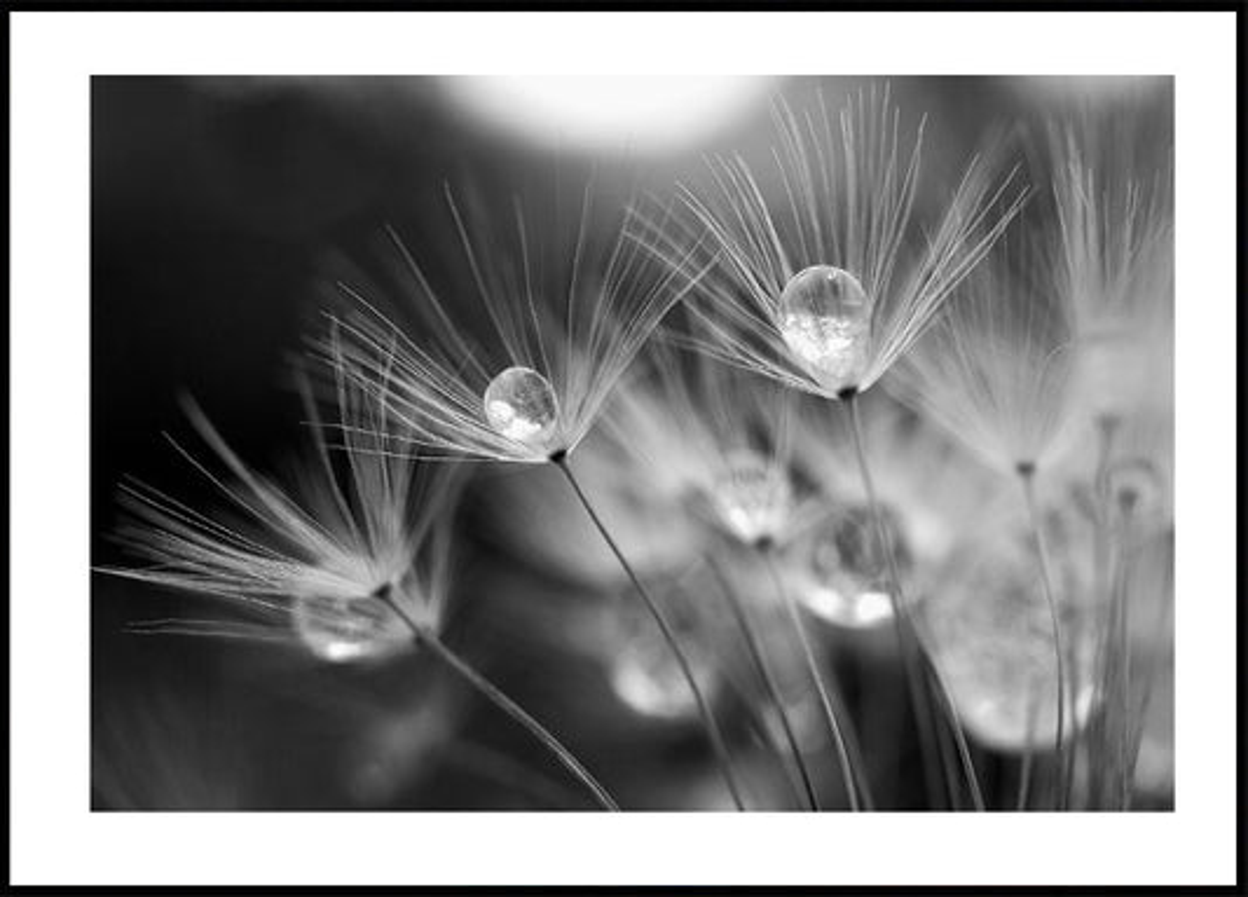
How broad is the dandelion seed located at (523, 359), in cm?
0.8 cm
